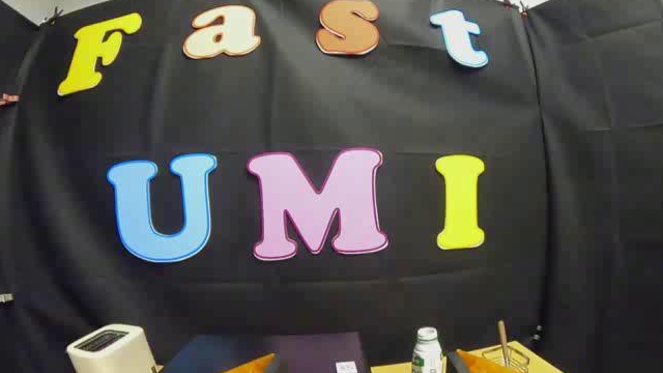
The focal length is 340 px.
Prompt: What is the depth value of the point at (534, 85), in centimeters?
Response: 108.3 cm.

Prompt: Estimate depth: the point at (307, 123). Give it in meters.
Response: 0.921 m.

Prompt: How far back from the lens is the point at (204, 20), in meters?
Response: 0.931 m.

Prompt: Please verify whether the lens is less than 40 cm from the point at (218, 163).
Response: No.

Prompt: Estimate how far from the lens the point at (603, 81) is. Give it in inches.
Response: 31.8 in.

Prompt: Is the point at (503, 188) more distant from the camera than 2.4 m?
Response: No.

